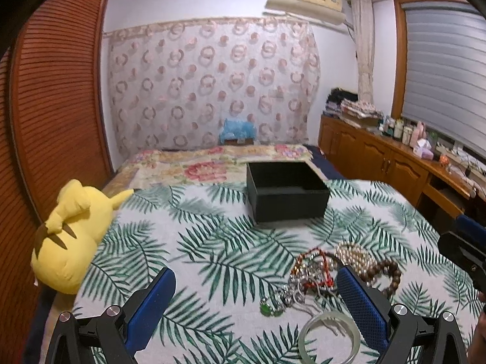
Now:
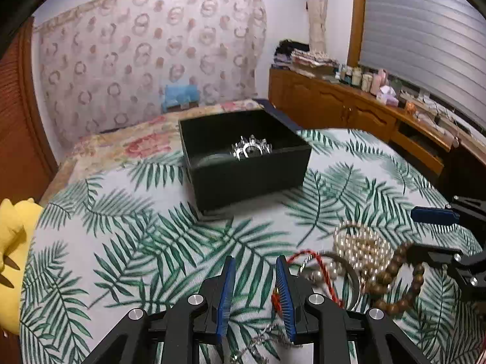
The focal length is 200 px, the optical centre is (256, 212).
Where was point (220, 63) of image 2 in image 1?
[276, 105]
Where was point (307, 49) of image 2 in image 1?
[355, 98]
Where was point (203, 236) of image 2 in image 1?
[255, 235]
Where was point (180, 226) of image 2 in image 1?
[242, 227]
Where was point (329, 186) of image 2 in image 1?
[342, 220]
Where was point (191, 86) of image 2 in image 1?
[248, 123]
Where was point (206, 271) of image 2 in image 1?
[255, 253]
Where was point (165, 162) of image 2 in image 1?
[233, 188]
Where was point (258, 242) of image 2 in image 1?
[288, 244]
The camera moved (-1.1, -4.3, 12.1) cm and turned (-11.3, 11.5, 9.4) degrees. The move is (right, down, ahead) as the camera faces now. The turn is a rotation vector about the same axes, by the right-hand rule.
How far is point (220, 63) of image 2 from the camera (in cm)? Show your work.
Match in image 1: (276, 105)
Lens distortion: too large to triangulate
Depth by eye ≈ 154.3 cm
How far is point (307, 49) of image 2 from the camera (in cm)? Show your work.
Match in image 1: (355, 98)
Lens distortion: too large to triangulate
Depth by eye ≈ 147.8 cm
